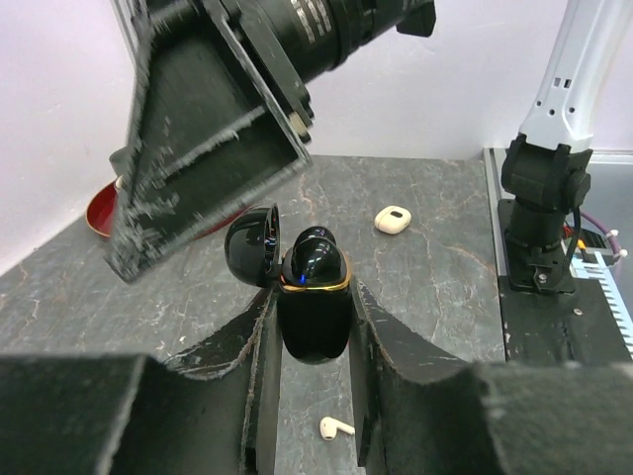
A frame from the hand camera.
[request] Tell me the distance from the camera to point 59,39.
[reply] 0.67 m
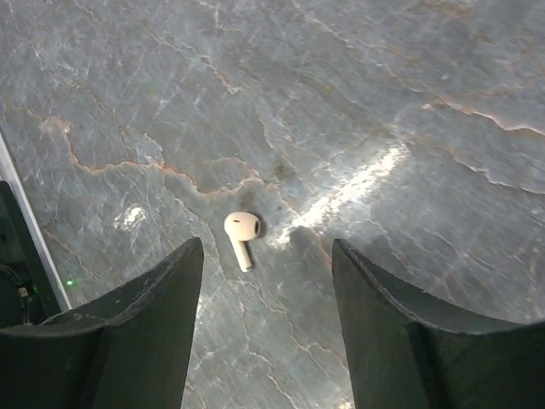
[request] Tell me the distance from the camera to point 25,40.
[reply] 0.29 m
